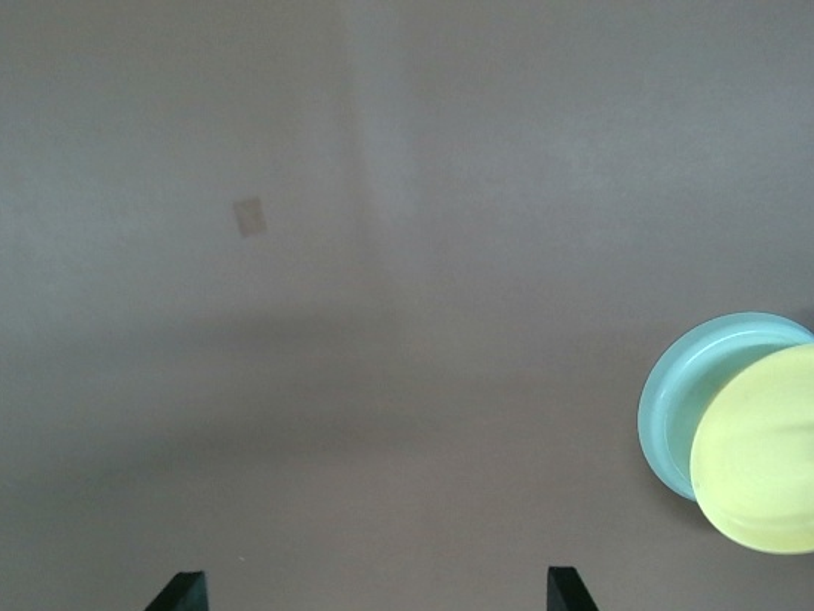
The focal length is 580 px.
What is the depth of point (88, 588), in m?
0.558
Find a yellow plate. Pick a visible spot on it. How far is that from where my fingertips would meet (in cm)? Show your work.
Where the fingertips would meet: at (380, 579), depth ≈ 16.4 cm
Yellow plate: at (789, 445), depth ≈ 44.5 cm
Forward = object depth − fingertip depth = 44.5 − 16.4 = 28.1 cm
Right of the fingertips ≈ 30.1 cm
Down from the fingertips ≈ 0.3 cm
Straight-line distance = √(forward² + right² + down²) = √(28.1² + 30.1² + 0.3²) = 41.2 cm
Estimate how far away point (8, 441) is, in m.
0.527
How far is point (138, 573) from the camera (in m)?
0.553
